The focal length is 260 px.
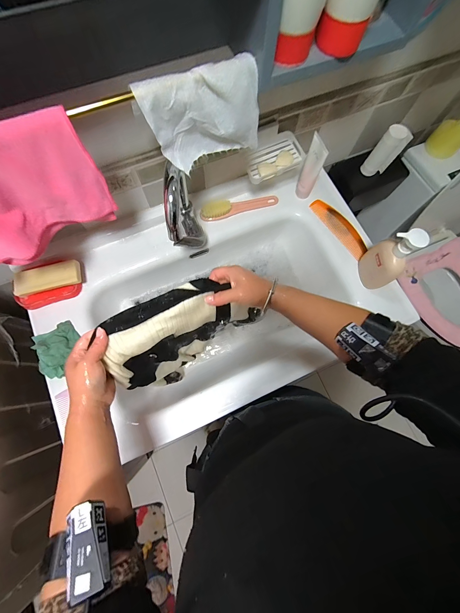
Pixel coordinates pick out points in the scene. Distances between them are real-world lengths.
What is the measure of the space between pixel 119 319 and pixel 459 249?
1335mm

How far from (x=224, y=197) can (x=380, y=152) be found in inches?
17.50

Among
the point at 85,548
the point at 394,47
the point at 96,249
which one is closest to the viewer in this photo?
the point at 85,548

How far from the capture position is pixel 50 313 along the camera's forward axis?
576mm

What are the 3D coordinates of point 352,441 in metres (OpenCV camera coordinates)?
(0.164, 0.180, 0.346)

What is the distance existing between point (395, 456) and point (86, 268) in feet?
2.21

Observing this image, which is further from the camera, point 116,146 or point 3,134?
point 116,146

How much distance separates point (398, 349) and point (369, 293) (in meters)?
0.34

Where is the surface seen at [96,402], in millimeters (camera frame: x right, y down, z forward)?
(-182, 132, 353)

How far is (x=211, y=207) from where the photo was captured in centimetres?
63.8

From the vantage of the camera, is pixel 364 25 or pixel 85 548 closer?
pixel 85 548

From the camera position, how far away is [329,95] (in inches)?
21.77

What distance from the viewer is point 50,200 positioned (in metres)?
0.38

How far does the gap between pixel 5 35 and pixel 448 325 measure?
144.9 centimetres

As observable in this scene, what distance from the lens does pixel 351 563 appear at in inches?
11.80

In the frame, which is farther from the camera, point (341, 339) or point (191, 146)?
point (191, 146)

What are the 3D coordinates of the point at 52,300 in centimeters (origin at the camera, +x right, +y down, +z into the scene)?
(-39.7, -1.3, 57.8)

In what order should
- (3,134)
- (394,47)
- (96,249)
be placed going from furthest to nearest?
(96,249) > (394,47) > (3,134)

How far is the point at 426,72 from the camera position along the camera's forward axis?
619 mm

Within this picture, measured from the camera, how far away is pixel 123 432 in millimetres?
523

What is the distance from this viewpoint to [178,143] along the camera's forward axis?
381 mm

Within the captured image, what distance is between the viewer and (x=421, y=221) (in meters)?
1.11

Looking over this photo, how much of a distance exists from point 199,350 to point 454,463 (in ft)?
1.41
